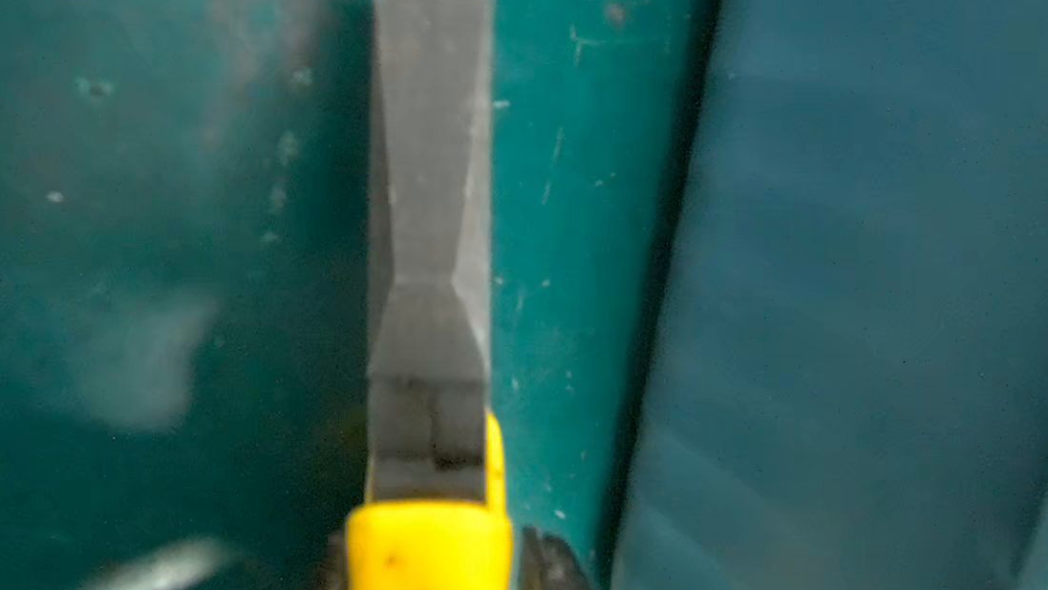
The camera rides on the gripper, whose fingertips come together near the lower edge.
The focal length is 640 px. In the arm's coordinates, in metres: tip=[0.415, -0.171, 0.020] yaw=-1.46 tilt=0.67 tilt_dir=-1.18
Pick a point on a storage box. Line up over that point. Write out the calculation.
Storage box: pixel (879, 251)
Spot straight below the gripper: (413, 534)
Error right in the picture: about 0.049 m
Error up in the picture: about 0.045 m
Picture right, in the arm's axes = (cos(yaw), sin(yaw)) = (cos(-1.46), sin(-1.46)) = (0.111, -0.994)
Picture up, in the arm's axes = (-sin(yaw), cos(yaw)) = (0.994, 0.111)
Move = error right * picture right + error up * picture up = 0.049 * (0.111, -0.994) + 0.045 * (0.994, 0.111) = (0.050, -0.044) m
New position = tip + move = (0.415, -0.171) + (0.050, -0.044) = (0.465, -0.215) m
Distance to move = sqrt(0.050^2 + (-0.044)^2) = 0.067 m
Lined up to begin with (within 0.02 m)? 0.067 >= 0.02, so no
